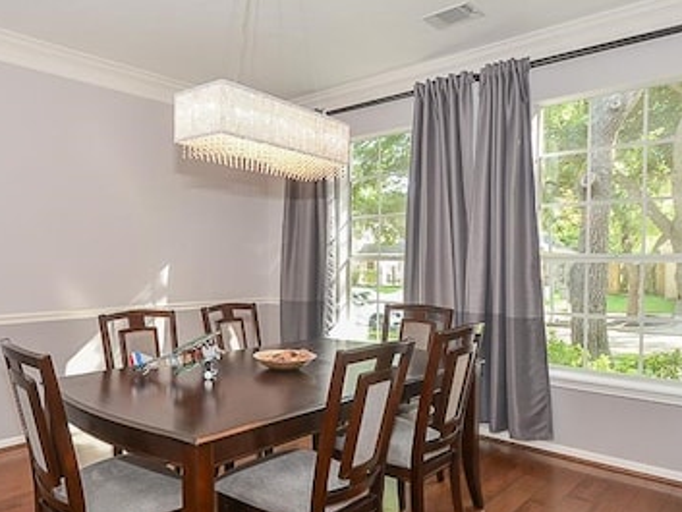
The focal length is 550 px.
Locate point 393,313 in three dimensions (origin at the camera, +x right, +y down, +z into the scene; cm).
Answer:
(31, 38, 372)

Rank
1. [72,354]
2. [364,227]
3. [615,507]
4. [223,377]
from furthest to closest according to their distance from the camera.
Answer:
[364,227] > [72,354] > [615,507] > [223,377]

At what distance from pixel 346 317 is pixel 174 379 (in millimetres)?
2732

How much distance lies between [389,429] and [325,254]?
3002mm

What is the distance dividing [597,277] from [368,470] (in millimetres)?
2443

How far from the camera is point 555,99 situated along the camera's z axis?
388 cm

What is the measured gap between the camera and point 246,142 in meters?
2.49

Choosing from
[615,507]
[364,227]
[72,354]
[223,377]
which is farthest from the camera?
[364,227]

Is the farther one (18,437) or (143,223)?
(143,223)

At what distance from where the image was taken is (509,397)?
3800mm

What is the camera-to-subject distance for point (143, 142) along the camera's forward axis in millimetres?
4216

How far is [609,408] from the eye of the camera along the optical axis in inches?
143

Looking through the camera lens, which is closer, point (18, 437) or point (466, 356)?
point (466, 356)

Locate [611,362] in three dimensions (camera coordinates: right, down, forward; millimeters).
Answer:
(1639, 665, 3749)

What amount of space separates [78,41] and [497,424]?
148 inches

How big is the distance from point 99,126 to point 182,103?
71.7 inches

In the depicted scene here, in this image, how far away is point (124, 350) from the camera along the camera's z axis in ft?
9.51

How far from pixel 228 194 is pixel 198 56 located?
136cm

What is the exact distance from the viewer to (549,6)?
3.47 m

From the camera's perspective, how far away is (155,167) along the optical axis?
4299mm

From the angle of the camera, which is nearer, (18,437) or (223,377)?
(223,377)

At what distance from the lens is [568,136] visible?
393 centimetres

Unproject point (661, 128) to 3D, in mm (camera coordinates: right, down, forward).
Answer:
(1843, -747, 3628)
